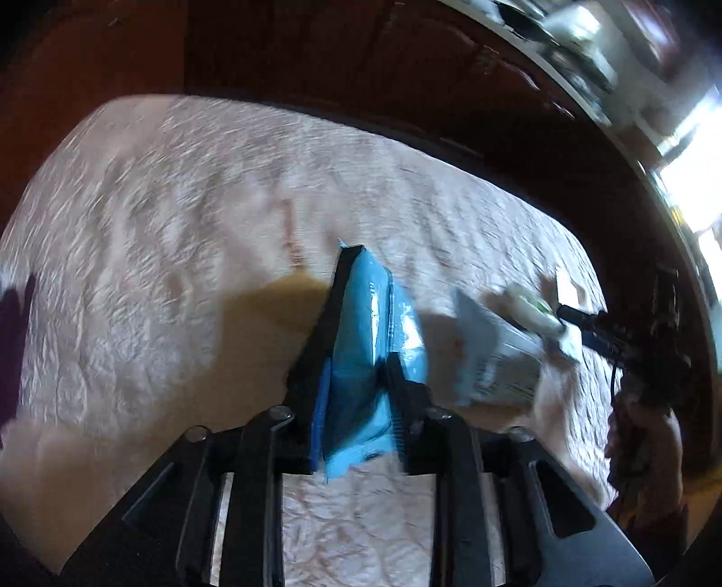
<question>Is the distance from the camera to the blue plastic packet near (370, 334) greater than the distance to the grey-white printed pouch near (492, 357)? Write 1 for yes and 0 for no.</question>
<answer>0</answer>
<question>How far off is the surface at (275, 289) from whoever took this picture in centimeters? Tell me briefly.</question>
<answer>17.4 cm, roughly.</answer>
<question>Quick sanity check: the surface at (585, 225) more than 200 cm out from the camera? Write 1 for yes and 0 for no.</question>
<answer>0</answer>
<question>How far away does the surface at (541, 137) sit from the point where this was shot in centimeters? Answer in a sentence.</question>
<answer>It's about 108.2 cm away.</answer>
